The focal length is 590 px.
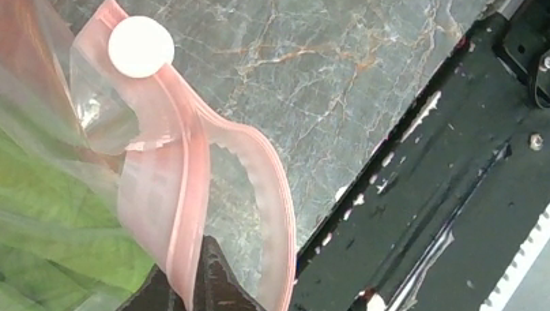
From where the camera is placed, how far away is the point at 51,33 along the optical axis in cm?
32.4

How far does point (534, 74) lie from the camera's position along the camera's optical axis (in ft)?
1.401

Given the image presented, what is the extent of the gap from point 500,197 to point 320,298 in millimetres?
146

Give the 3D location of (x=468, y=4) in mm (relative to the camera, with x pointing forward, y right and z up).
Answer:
(427, 131, 103)

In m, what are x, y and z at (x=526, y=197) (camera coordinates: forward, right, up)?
(0.423, 0.168, -0.029)

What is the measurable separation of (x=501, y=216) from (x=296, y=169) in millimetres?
150

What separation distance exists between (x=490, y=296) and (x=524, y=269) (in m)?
0.033

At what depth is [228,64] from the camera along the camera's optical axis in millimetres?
358

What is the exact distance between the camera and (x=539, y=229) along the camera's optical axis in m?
0.425

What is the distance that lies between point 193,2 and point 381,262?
199 mm

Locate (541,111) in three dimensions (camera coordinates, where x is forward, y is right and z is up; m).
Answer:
(0.434, 0.182, 0.030)

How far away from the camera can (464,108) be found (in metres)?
0.415

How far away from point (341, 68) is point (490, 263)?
163 mm

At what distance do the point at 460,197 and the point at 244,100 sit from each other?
0.524ft

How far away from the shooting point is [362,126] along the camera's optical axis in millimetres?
386

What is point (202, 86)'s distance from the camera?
1.148 feet

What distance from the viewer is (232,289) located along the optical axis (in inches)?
4.18

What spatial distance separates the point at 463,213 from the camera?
40.4 centimetres
